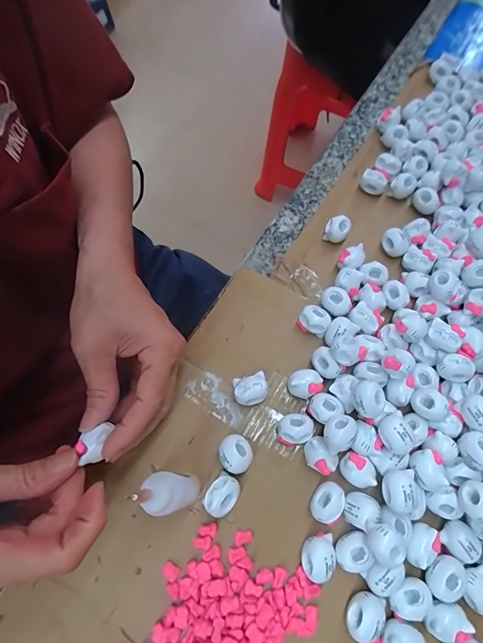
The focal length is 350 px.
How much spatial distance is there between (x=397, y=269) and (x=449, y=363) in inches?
4.12

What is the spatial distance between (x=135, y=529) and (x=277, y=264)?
0.234 metres

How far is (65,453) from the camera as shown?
221 mm

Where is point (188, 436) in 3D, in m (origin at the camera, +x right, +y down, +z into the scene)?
(-0.038, 0.087, 0.269)

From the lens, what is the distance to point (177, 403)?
278mm

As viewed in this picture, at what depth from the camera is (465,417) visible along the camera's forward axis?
232mm

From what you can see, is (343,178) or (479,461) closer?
(479,461)

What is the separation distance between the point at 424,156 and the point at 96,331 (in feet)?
1.113

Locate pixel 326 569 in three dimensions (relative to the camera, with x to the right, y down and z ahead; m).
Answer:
(0.055, 0.157, 0.215)

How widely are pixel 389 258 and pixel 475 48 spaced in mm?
330

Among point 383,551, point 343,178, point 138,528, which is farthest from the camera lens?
point 343,178

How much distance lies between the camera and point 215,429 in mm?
269

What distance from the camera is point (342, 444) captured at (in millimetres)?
229

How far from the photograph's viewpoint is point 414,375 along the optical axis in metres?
0.255

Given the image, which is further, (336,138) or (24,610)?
(336,138)

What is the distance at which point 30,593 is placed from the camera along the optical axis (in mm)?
240

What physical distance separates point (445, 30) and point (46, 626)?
0.710m

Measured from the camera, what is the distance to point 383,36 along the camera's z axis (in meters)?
0.564

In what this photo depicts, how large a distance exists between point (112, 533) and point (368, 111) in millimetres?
470

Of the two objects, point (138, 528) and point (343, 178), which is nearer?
point (138, 528)

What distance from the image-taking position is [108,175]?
0.308 metres

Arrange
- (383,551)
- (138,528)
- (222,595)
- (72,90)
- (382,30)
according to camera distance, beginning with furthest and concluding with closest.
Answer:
(382,30), (72,90), (138,528), (222,595), (383,551)

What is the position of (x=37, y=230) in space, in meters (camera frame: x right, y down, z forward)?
(-0.136, -0.061, 0.252)
